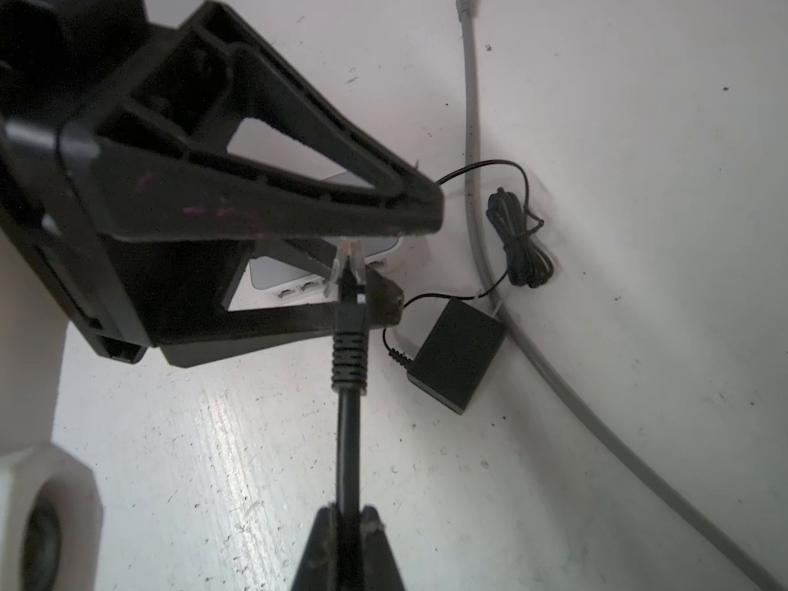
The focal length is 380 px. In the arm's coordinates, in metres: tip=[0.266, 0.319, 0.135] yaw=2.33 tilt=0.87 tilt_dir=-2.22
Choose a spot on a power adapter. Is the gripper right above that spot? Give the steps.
Power adapter: pixel (456, 354)
Spot straight below the gripper: (384, 496)
Offset right in the image ≈ 0.043 m
Offset up in the image ≈ 0.065 m
Image right, in the arm's axes = (cos(yaw), sin(yaw)) = (cos(2.33), sin(2.33)) = (-0.688, 0.725)
Image up, in the arm's axes = (-sin(yaw), cos(yaw)) = (-0.725, -0.688)
Move = offset right · image right + offset up · image up = 0.043 · (-0.688, 0.725) + 0.065 · (-0.725, -0.688) = (-0.077, -0.014) m
New position = tip + move = (0.266, 0.319) + (-0.077, -0.014) = (0.189, 0.305) m
Distance to move = √((-0.077)² + (-0.014)²) = 0.078 m
Lined up (within 0.02 m)? 0.078 ≥ 0.02, so no
